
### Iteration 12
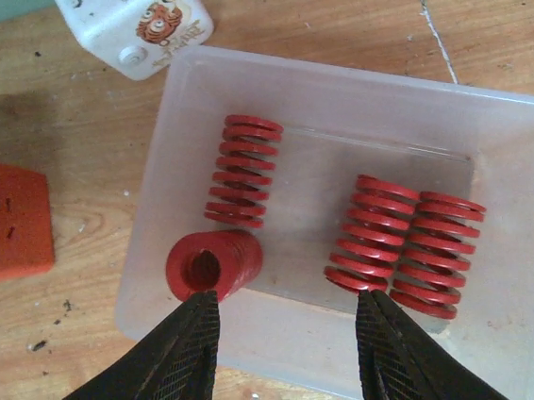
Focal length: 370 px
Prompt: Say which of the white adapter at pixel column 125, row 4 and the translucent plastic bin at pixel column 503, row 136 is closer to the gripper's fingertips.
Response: The translucent plastic bin

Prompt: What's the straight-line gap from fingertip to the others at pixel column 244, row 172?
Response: About 8.6 cm


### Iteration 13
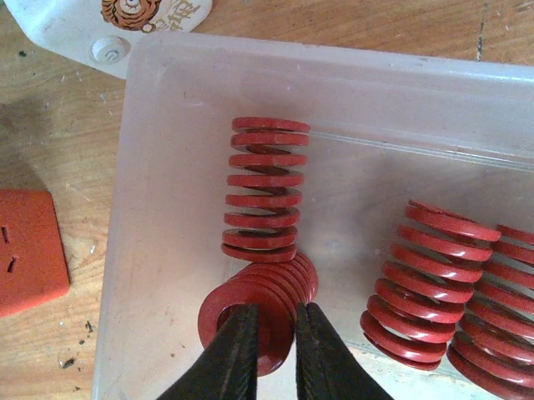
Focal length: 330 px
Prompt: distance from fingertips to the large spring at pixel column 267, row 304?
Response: About 0.7 cm

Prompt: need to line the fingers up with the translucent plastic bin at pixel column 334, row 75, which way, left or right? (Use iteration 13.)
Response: Right


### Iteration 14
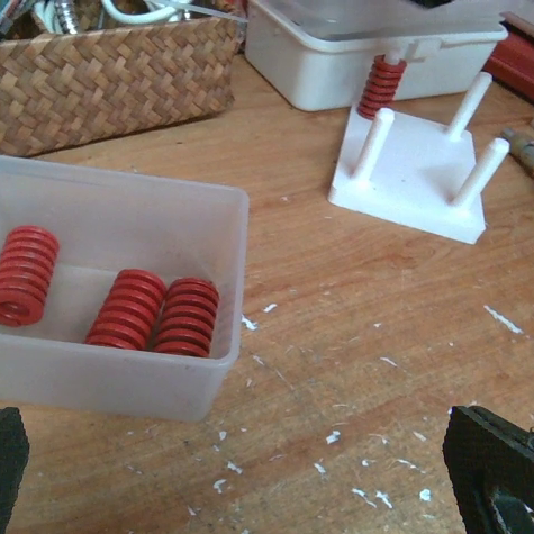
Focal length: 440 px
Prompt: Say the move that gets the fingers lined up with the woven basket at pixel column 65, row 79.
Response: Left 12.1 cm, up 6.4 cm

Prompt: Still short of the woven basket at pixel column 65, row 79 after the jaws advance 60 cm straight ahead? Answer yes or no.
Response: No


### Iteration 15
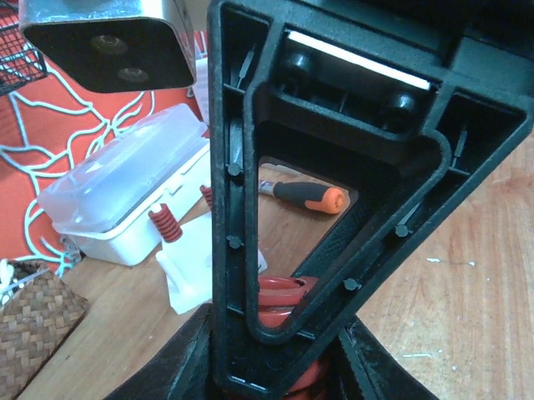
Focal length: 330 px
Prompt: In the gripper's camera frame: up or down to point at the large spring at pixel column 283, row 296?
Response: Up

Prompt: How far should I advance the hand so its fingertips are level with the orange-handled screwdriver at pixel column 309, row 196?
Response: About 32.3 cm

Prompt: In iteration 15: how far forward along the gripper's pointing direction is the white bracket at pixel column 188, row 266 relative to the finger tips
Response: About 26.9 cm

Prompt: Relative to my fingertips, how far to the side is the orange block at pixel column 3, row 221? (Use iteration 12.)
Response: Left 14.0 cm

